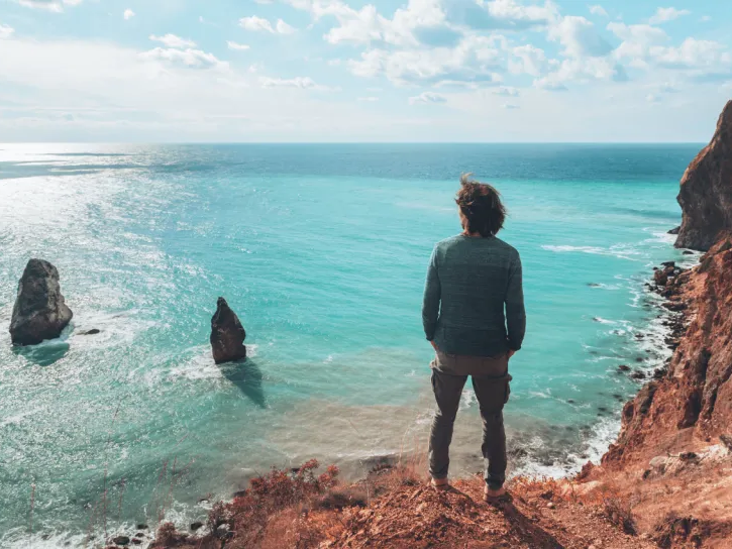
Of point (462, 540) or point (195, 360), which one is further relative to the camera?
point (195, 360)

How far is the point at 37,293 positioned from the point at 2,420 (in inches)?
392

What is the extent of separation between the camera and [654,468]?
743 centimetres

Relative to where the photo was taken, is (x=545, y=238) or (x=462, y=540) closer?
(x=462, y=540)

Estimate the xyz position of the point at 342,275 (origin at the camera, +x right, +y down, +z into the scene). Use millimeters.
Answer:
(-1955, 43, 41127)

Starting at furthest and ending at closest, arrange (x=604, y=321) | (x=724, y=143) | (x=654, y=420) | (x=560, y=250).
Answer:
1. (x=560, y=250)
2. (x=724, y=143)
3. (x=604, y=321)
4. (x=654, y=420)

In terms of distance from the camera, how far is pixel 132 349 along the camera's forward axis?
25966mm

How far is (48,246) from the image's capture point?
47.4 m

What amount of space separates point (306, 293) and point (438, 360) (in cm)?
3199

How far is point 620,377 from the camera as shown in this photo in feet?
72.4

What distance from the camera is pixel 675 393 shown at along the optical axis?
1038cm

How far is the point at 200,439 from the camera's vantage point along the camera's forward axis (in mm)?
18303

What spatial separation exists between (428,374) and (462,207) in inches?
779

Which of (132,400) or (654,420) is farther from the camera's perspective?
(132,400)

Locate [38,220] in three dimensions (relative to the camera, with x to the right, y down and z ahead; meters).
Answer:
(-40.15, -6.63, 59.98)

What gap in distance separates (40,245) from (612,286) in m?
51.5

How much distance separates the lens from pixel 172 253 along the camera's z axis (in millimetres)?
46363

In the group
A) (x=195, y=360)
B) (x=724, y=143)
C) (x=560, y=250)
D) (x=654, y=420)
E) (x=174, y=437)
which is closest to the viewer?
(x=654, y=420)

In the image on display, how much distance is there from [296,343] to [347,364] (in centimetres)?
406

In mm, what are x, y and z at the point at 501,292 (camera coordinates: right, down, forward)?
(1264, 165, 4561)

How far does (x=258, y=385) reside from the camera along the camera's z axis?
22.4 meters

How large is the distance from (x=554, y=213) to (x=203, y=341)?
193ft

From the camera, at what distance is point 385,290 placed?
3681 cm
